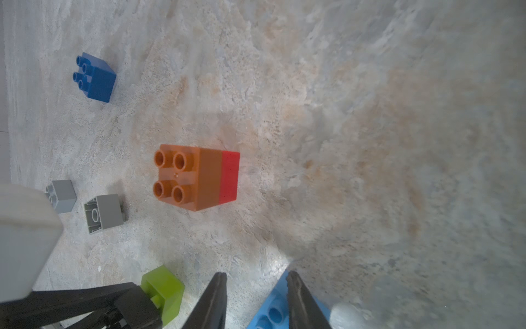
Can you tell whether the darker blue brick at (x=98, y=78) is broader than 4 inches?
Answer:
No.
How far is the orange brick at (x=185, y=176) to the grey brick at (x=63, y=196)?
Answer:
Somewhere around 10.8 inches.
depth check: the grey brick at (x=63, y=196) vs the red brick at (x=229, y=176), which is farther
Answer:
Farther: the grey brick
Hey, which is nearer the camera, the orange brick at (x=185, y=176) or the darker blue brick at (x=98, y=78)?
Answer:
It's the orange brick.
